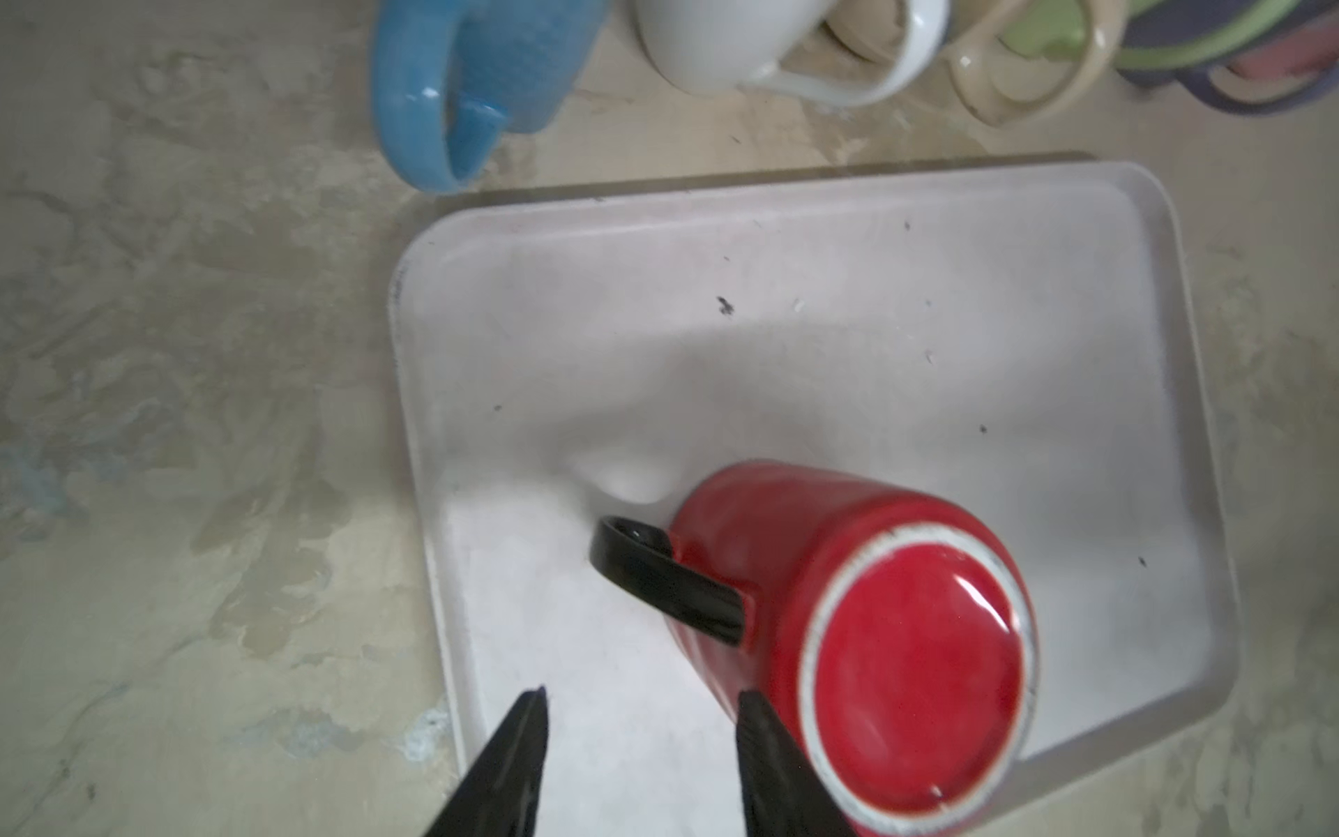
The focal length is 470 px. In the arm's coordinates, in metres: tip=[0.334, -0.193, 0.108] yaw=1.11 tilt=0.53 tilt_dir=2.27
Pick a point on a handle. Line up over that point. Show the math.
Handle: pixel (415, 56)
Where the gripper would land: (597, 550)
Gap right in the image ~ -0.047 m
Gap up in the image ~ 0.119 m
Image right, in the arm's axes = (cos(yaw), sin(yaw)) = (cos(1.11), sin(1.11)) = (0.445, 0.896)
Image up, in the arm's axes = (-sin(yaw), cos(yaw)) = (-0.896, 0.445)
Move = gap right * image right + gap up * image up = -0.047 * (0.445, 0.896) + 0.119 * (-0.896, 0.445) = (-0.128, 0.011) m
New position = tip + move = (0.334, -0.193) + (-0.128, 0.011) = (0.206, -0.182) m
Length of the move = sqrt((-0.128)**2 + 0.011**2) = 0.128 m
Lined up to begin with (within 0.02 m)? 0.128 >= 0.02, so no
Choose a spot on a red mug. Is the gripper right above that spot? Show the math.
Red mug: pixel (839, 594)
Where the gripper would land: (597, 550)
Gap right in the image ~ 0.047 m
Gap up in the image ~ 0.010 m (as if seen from straight overhead; perspective puts the point's pixel below the landing spot)
Image right, in the arm's axes = (cos(yaw), sin(yaw)) = (cos(1.11), sin(1.11)) = (0.445, 0.896)
Image up, in the arm's axes = (-sin(yaw), cos(yaw)) = (-0.896, 0.445)
Move = gap right * image right + gap up * image up = 0.047 * (0.445, 0.896) + 0.010 * (-0.896, 0.445) = (0.012, 0.047) m
New position = tip + move = (0.334, -0.193) + (0.012, 0.047) = (0.346, -0.146) m
Length of the move = sqrt(0.012**2 + 0.047**2) = 0.049 m
Lined up (within 0.02 m)? 0.049 >= 0.02, so no
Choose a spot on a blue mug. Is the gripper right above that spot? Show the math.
Blue mug: pixel (476, 65)
Where the gripper would land: (597, 550)
Gap right in the image ~ -0.039 m
Gap up in the image ~ 0.141 m
Image right, in the arm's axes = (cos(yaw), sin(yaw)) = (cos(1.11), sin(1.11)) = (0.445, 0.896)
Image up, in the arm's axes = (-sin(yaw), cos(yaw)) = (-0.896, 0.445)
Move = gap right * image right + gap up * image up = -0.039 * (0.445, 0.896) + 0.141 * (-0.896, 0.445) = (-0.144, 0.028) m
New position = tip + move = (0.334, -0.193) + (-0.144, 0.028) = (0.190, -0.165) m
Length of the move = sqrt((-0.144)**2 + 0.028**2) = 0.147 m
Lined up (within 0.02 m)? 0.147 >= 0.02, so no
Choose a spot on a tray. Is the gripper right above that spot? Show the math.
Tray: pixel (932, 333)
Where the gripper would land: (597, 550)
Gap right in the image ~ 0.148 m
Gap up in the image ~ 0.081 m
Image right, in the arm's axes = (cos(yaw), sin(yaw)) = (cos(1.11), sin(1.11)) = (0.445, 0.896)
Image up, in the arm's axes = (-sin(yaw), cos(yaw)) = (-0.896, 0.445)
Move = gap right * image right + gap up * image up = 0.148 * (0.445, 0.896) + 0.081 * (-0.896, 0.445) = (-0.007, 0.169) m
New position = tip + move = (0.334, -0.193) + (-0.007, 0.169) = (0.327, -0.024) m
Length of the move = sqrt((-0.007)**2 + 0.169**2) = 0.169 m
Lined up (within 0.02 m)? 0.169 >= 0.02, so no
